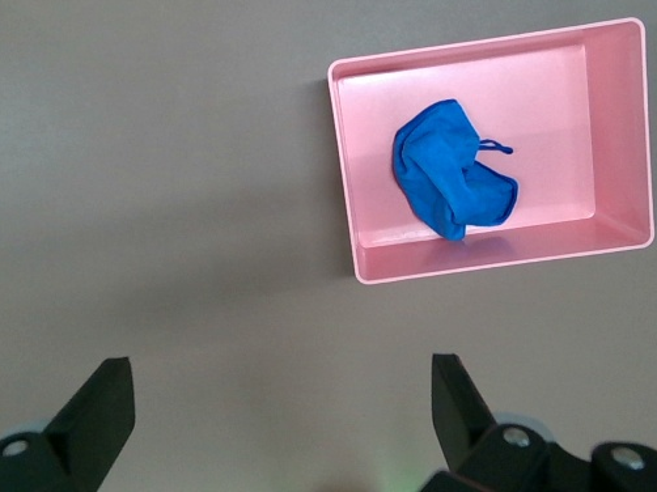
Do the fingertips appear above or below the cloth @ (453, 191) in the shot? below
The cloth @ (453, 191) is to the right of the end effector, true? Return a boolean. true
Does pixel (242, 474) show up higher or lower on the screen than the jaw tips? lower
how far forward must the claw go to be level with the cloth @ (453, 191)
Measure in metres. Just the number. 0.40
